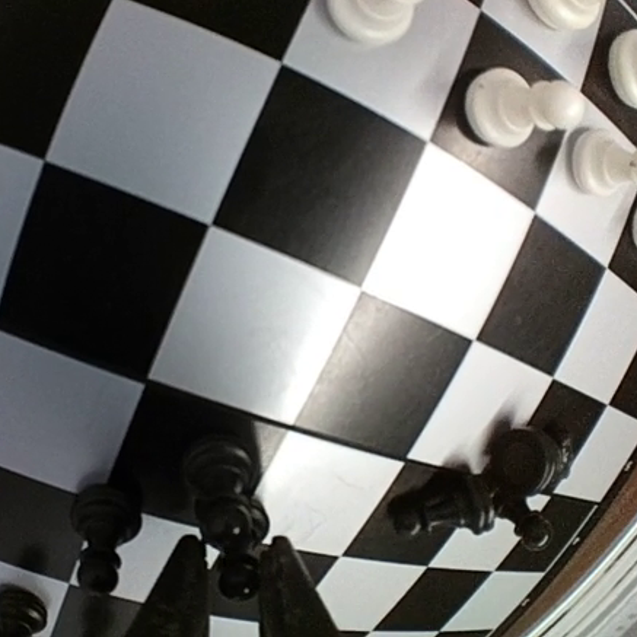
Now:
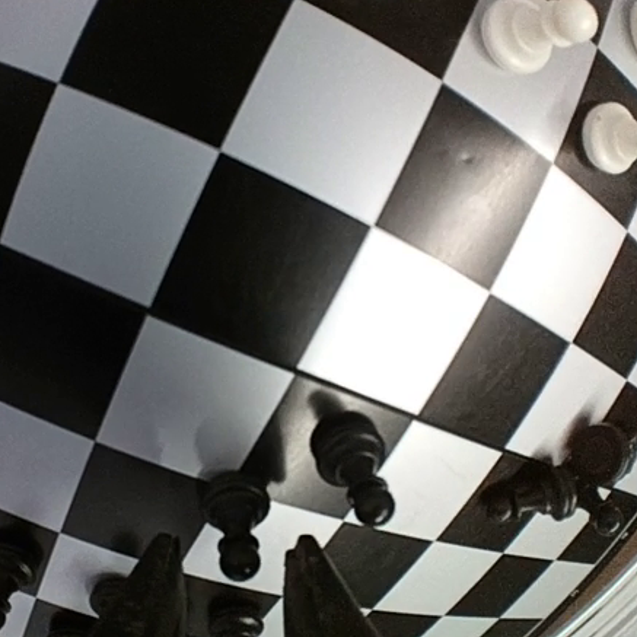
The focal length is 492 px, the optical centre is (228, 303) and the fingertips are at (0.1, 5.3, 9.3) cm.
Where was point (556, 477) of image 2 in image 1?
[469, 488]
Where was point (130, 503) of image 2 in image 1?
[11, 515]
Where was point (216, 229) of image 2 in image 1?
[48, 239]
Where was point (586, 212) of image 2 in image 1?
[478, 192]
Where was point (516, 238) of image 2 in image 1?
[388, 227]
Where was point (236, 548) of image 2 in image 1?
[94, 566]
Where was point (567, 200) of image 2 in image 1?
[452, 181]
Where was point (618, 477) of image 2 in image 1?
[546, 485]
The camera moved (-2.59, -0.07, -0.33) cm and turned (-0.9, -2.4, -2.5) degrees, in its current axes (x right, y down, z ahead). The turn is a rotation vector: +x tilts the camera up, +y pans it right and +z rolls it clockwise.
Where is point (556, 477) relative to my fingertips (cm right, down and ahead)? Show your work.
In image 1: (469, 488)
Lens distortion: too large to triangulate
Depth ≈ 10.4 cm
Right of the camera ≈ 8.6 cm
Down from the camera ≈ 4.6 cm
From the fingertips = (right, down, depth) - fingertips = (8.6, 4.6, 10.4) - (0.1, 5.3, 9.3) = (8.5, -0.7, 1.1) cm
Between the fingers? no
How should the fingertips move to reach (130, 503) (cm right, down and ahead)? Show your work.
In image 1: (11, 515)
Lens distortion: too large to triangulate
Depth ≈ 10.6 cm
Right of the camera ≈ -2.3 cm
Down from the camera ≈ 4.6 cm
From the fingertips = (right, down, depth) - fingertips = (-2.3, 4.6, 10.6) - (0.1, 5.3, 9.3) = (-2.4, -0.7, 1.3) cm
Between the fingers? maybe
